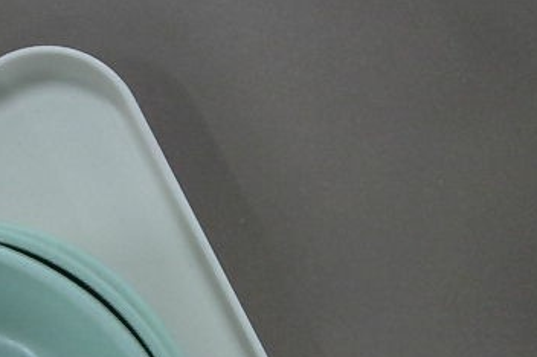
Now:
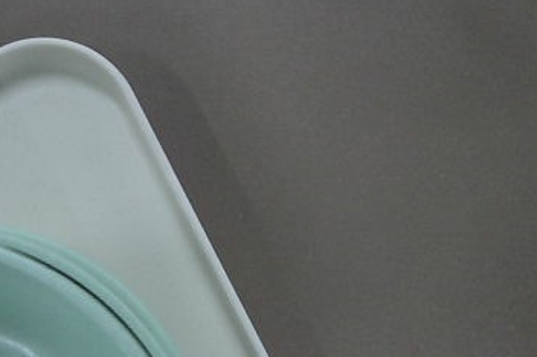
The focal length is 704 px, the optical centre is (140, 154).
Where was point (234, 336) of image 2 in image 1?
[234, 339]
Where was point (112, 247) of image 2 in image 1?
[114, 252]
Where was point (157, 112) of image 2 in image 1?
[159, 118]
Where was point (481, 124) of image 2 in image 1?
[479, 129]
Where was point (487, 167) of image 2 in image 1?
[485, 172]
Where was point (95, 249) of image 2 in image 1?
[97, 253]
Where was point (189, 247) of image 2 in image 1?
[191, 252]
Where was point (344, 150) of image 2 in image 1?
[343, 155]
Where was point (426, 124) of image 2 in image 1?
[424, 129]
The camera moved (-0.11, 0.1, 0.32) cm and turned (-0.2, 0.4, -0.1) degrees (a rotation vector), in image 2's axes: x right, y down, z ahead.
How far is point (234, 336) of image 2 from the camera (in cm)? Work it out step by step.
In image 1: (234, 339)
Lens distortion: small
Corrected for the turn = (234, 339) rotated by (0.2, -0.4, 0.1) degrees = (229, 336)
Parallax in x = 229 − 234 = -5 px, too small to triangulate
Estimated depth ≈ 23.0 cm
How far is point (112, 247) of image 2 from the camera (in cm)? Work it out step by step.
In image 1: (114, 252)
Lens distortion: small
Corrected for the turn = (114, 252) rotated by (0.2, -0.4, 0.1) degrees = (109, 249)
Parallax in x = 109 − 112 = -3 px, too small to triangulate
Estimated depth ≈ 23.9 cm
